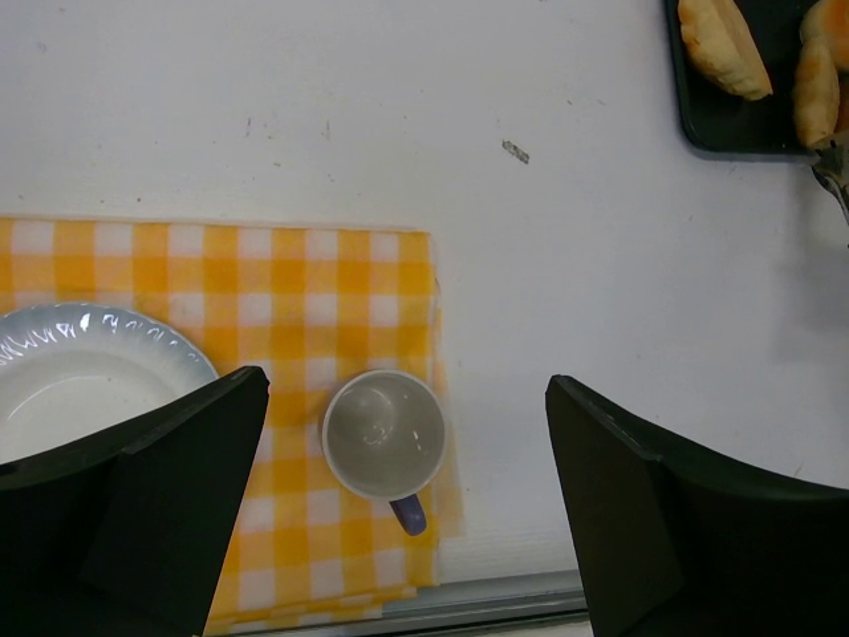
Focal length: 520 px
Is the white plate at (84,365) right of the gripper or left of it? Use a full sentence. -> From the hand's current position, the white plate at (84,365) is to the left.
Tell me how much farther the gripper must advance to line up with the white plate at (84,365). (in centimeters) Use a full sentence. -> The white plate at (84,365) lies ahead of the gripper tips, along the gripper axis, by 11.8cm.
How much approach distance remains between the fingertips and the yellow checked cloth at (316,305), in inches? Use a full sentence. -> Moving straight along its axis, the tool tip reaches the level of the yellow checked cloth at (316,305) after 7.3in.
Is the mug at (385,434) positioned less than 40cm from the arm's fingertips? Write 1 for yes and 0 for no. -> 1
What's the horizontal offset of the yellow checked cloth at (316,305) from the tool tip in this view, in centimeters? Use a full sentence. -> For the fingers to line up with the yellow checked cloth at (316,305), the hand should shift 8.0cm left.
